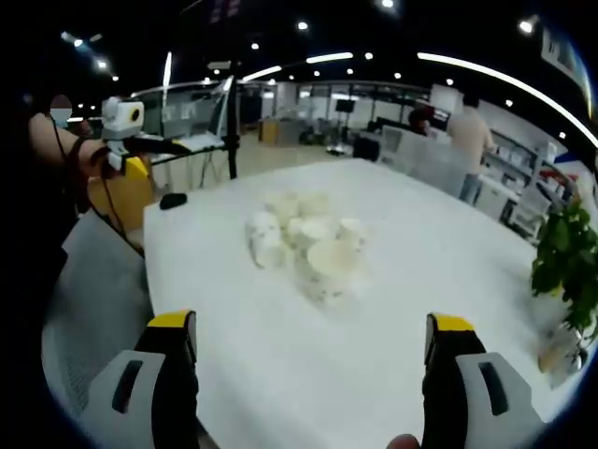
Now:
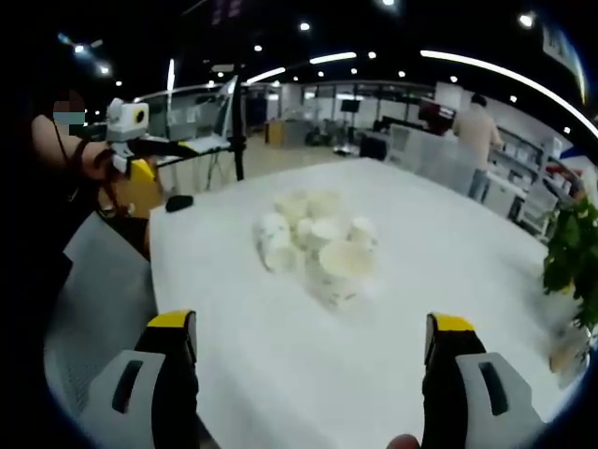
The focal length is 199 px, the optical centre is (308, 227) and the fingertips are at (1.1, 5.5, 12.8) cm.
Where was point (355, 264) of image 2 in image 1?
[343, 263]
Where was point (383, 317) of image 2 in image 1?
[371, 315]
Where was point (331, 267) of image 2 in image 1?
[319, 265]
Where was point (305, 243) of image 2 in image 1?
[295, 242]
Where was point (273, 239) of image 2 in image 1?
[264, 238]
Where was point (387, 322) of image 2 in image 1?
[375, 320]
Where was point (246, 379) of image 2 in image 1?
[239, 375]
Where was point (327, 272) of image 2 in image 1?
[315, 270]
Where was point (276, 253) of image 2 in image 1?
[267, 251]
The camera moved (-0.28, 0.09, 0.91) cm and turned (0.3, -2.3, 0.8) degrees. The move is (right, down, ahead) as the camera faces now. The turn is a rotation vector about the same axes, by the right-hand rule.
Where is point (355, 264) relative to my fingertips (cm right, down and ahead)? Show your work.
Same point in image 1: (343, 263)
Lens distortion: small
Corrected for the turn = (343, 263) rotated by (-0.3, 2.3, -0.8) degrees = (352, 264)
Disparity in x = 352 - 355 = -3 px, too small to triangulate
Depth ≈ 24.8 cm
Right of the camera ≈ 6.0 cm
Down from the camera ≈ 4.7 cm
From the fingertips = (right, down, depth) - fingertips = (6.0, 4.7, 24.8) - (1.1, 5.5, 12.8) = (4.9, -0.8, 12.0) cm
If I closed now, would that point be between the fingertips? no
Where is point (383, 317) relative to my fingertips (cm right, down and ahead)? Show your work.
Same point in image 1: (371, 315)
Lens distortion: too large to triangulate
Depth ≈ 26.6 cm
Right of the camera ≈ 11.4 cm
Down from the camera ≈ 13.7 cm
From the fingertips = (right, down, depth) - fingertips = (11.4, 13.7, 26.6) - (1.1, 5.5, 12.8) = (10.3, 8.2, 13.8) cm
If I closed now, would that point be between the fingertips? no
